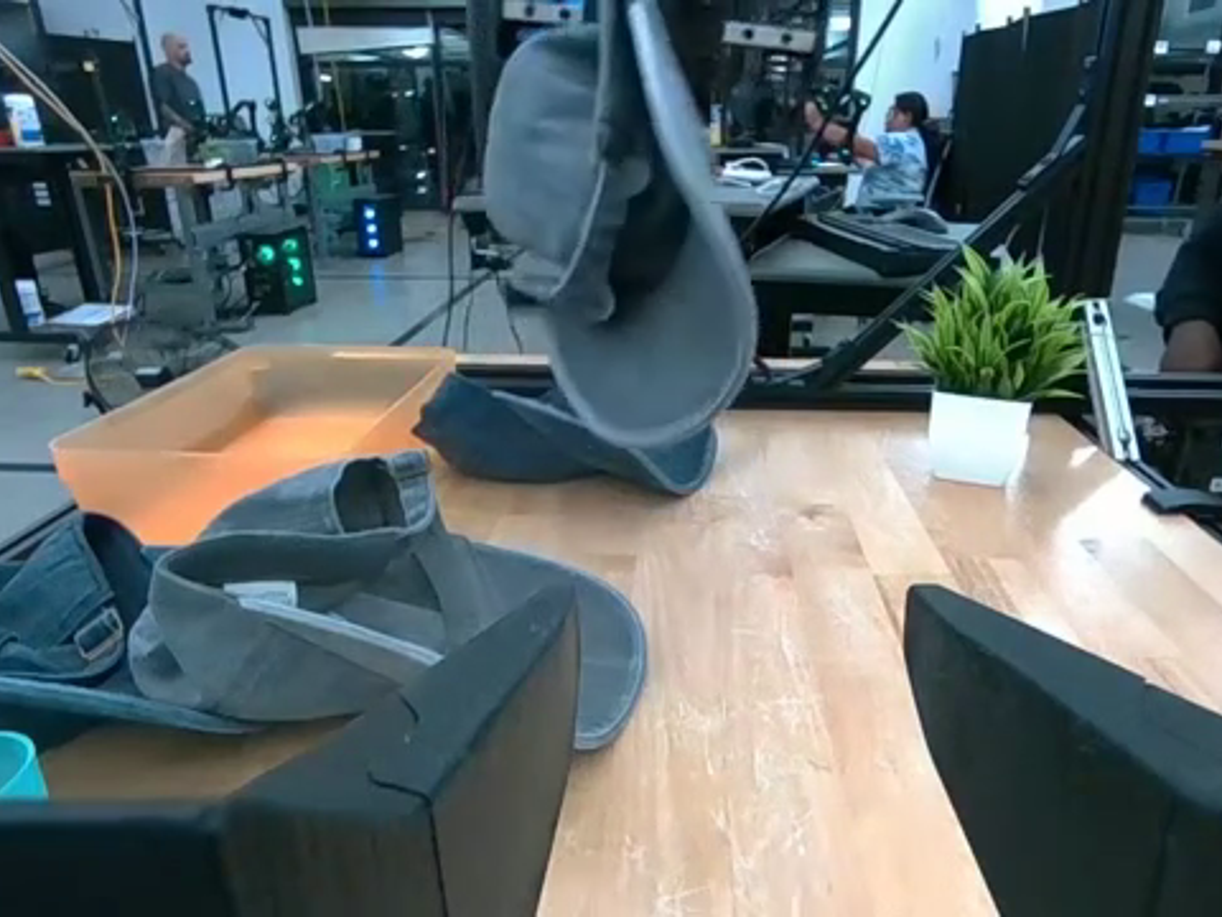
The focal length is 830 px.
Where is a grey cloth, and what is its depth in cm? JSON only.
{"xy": [288, 576], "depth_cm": 36.7}
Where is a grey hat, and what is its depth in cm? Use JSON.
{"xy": [594, 141], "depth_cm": 34.0}
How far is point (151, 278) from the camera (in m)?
4.34
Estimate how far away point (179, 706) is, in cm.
31.6
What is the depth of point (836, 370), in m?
0.77
